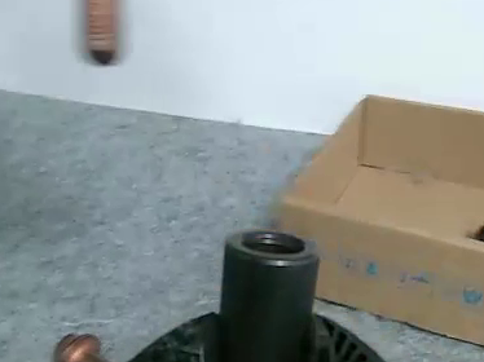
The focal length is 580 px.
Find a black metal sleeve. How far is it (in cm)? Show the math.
Pixel: (267, 296)
Opposite edges: (219, 321), (309, 336)
Span in pixels = √((309 − 219)² + (336 − 321)²) = 91 px
Actual span ≈ 1.8 cm
Distance = focal length × actual span ÷ span in pixels = 580 × 1.8 ÷ 91 = 11.5 cm
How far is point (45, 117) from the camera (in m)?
0.482
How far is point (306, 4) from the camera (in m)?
0.419
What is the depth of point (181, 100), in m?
0.491
